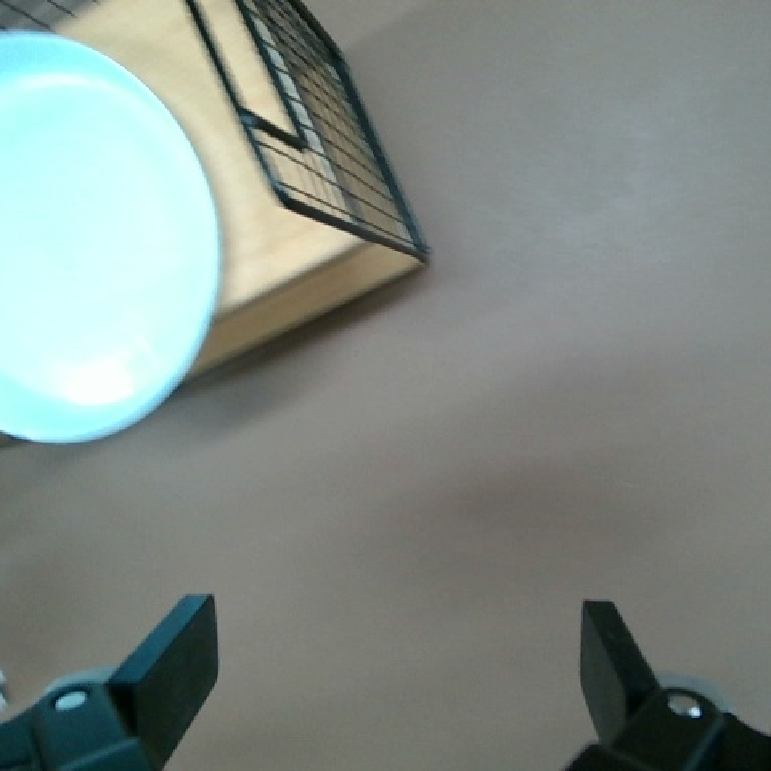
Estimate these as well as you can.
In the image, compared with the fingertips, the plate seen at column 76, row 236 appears higher.
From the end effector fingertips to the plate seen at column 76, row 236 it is 9.9 in.
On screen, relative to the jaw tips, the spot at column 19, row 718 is lower.
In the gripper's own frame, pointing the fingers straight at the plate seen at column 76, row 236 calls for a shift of 6.5 in to the left and 4.6 in up.
